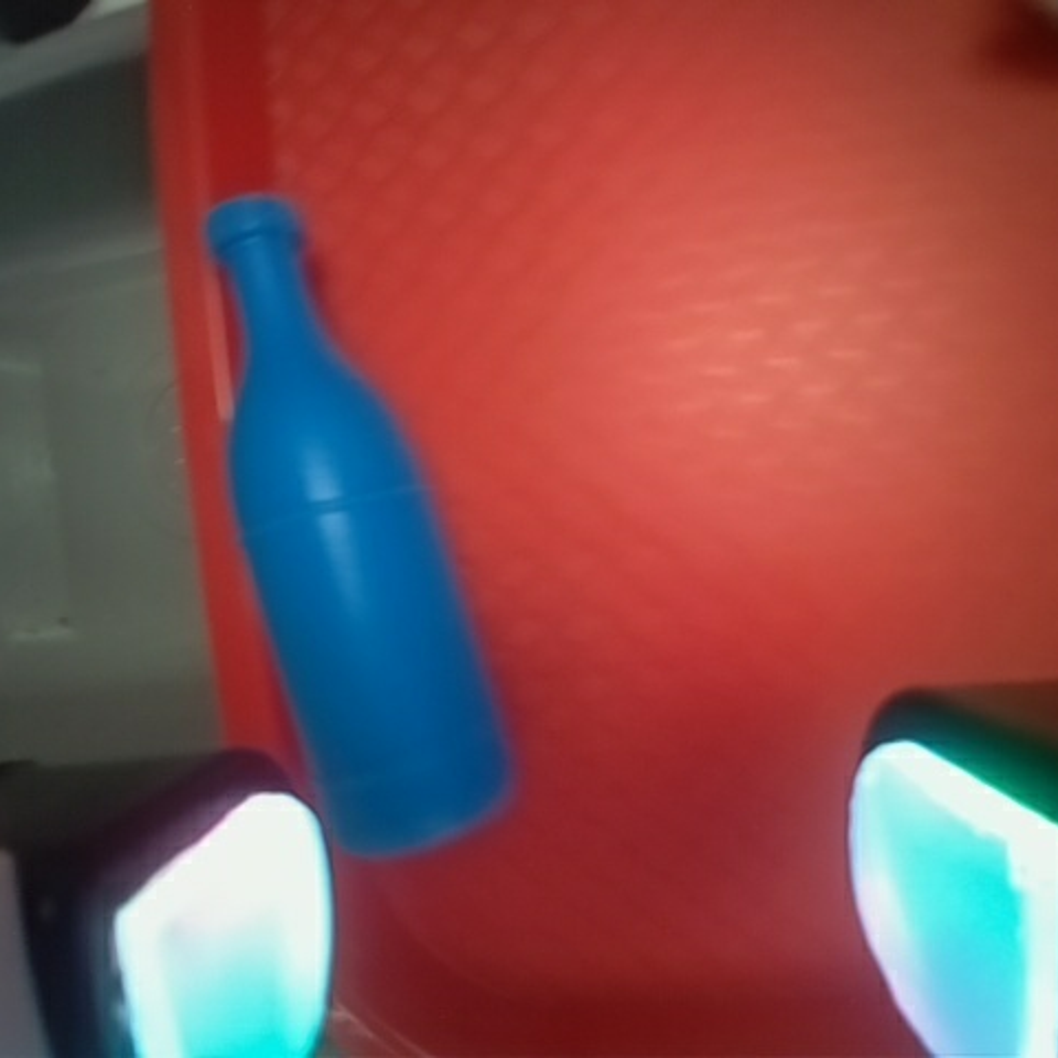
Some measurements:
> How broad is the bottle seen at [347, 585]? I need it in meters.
About 0.031 meters across.
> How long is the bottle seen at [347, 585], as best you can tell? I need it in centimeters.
Roughly 11.2 centimeters.
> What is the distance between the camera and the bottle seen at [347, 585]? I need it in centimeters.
Depth: 11.5 centimeters.
